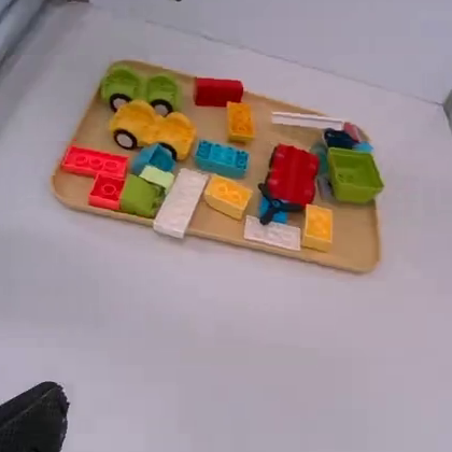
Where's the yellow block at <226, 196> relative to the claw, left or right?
The answer is left.
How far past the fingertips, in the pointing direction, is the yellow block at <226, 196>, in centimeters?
I'd say 38.7 centimeters.
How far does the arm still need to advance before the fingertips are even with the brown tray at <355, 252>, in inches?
Roughly 15.2 inches ahead of the tips.
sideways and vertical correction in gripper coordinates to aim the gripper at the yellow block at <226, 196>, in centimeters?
The gripper should go 4.8 centimeters left and 8.2 centimeters down.
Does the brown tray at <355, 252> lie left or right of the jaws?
Should be right.
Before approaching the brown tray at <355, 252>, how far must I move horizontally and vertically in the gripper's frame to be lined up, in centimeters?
To line the gripper up with the brown tray at <355, 252> in its own frame, it should move 10.4 centimeters right and 15.2 centimeters down.
